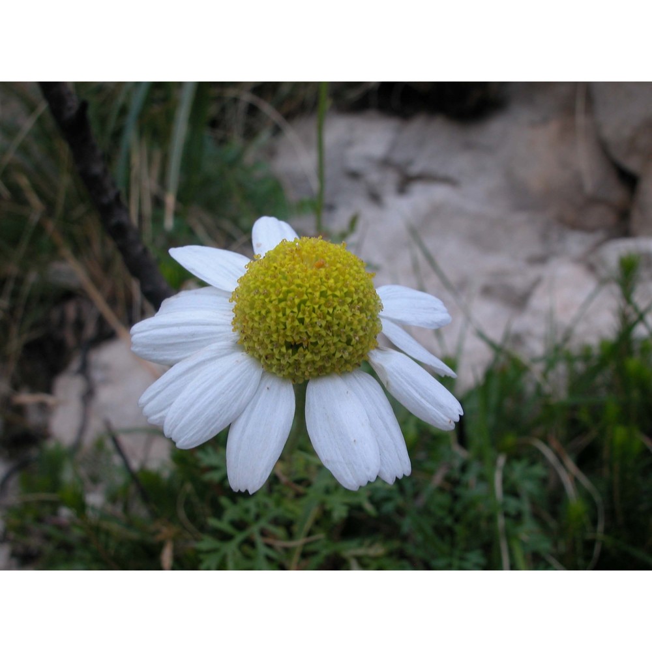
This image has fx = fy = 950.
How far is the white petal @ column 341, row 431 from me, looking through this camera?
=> Looks like 9.7 cm.
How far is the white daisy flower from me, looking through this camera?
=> Looks like 10.1 cm.
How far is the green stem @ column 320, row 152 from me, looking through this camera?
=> Looks like 13.5 cm.
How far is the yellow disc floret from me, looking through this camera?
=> Looks like 10.1 cm.
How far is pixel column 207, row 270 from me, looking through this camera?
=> Looks like 10.8 cm.
